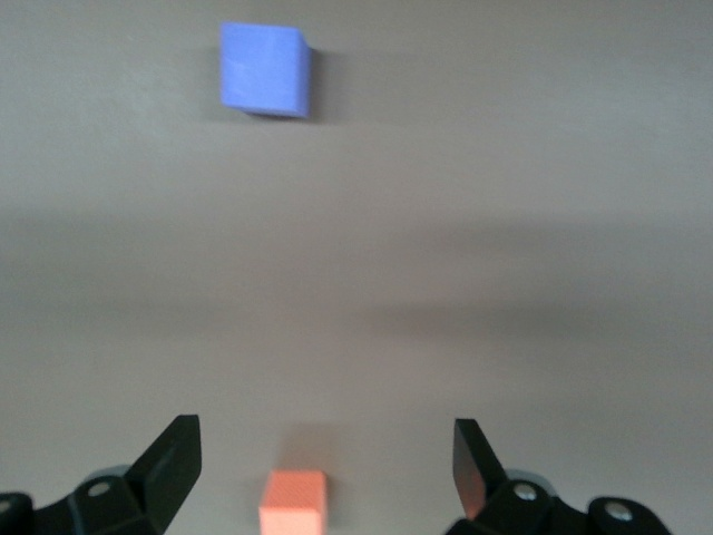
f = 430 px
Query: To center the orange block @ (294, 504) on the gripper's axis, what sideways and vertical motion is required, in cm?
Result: To center the orange block @ (294, 504) on the tool axis, the gripper moves 5.6 centimeters to the left and 22.5 centimeters down.
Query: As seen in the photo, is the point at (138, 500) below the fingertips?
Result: Yes.
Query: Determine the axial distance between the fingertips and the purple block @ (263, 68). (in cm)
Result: About 19.3 centimeters.
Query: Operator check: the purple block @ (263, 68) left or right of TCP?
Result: Easy: left.
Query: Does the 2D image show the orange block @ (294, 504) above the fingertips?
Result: No.
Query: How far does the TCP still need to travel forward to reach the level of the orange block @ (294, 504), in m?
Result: Approximately 0.271 meters.
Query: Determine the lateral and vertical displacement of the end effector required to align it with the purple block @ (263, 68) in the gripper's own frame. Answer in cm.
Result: The gripper should go 6.2 centimeters to the left and 19.4 centimeters up.
